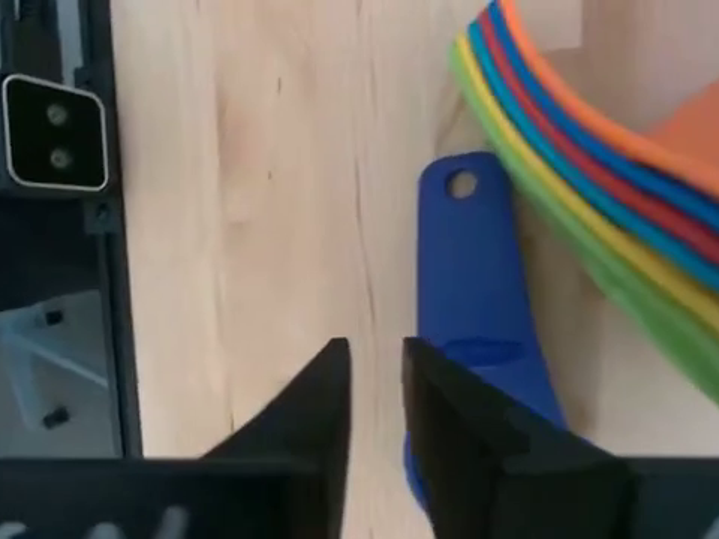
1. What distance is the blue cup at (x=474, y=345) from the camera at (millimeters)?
153 mm.
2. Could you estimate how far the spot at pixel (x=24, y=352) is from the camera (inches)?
56 in.
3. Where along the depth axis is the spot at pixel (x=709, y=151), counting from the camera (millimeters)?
95 mm.
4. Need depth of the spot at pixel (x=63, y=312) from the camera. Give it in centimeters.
131 cm.
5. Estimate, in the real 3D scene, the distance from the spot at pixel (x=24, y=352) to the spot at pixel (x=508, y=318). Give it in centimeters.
169 cm.
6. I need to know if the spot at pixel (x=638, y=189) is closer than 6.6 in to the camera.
Yes.
